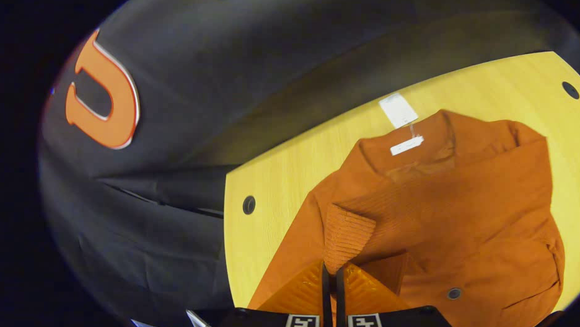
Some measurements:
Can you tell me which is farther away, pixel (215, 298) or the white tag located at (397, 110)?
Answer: pixel (215, 298)
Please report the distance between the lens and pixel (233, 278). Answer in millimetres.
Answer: around 475 millimetres
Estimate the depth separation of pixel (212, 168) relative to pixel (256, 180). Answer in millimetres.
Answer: around 98 millimetres
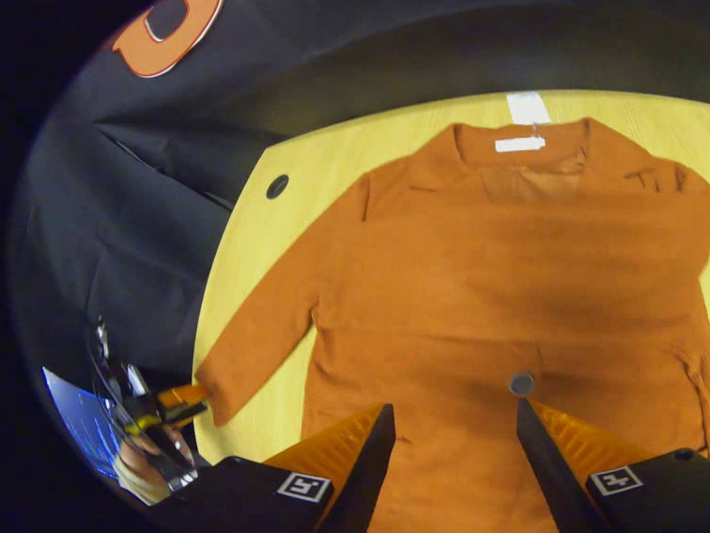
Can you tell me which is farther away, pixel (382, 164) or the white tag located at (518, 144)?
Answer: pixel (382, 164)
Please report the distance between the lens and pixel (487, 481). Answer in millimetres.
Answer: around 185 millimetres
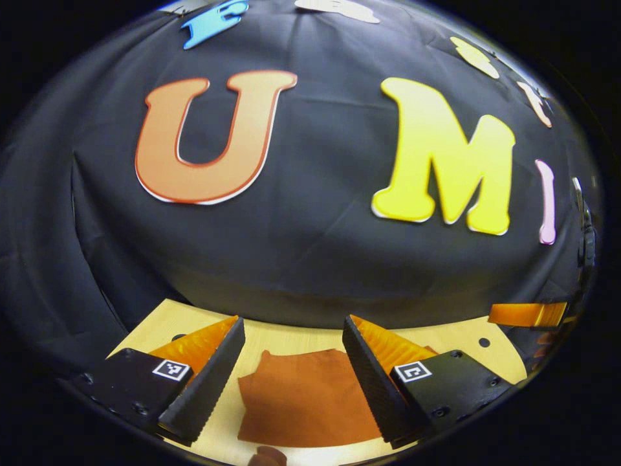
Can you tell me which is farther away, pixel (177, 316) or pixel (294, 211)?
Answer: pixel (177, 316)
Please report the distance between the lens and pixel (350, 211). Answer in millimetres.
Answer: around 287 millimetres
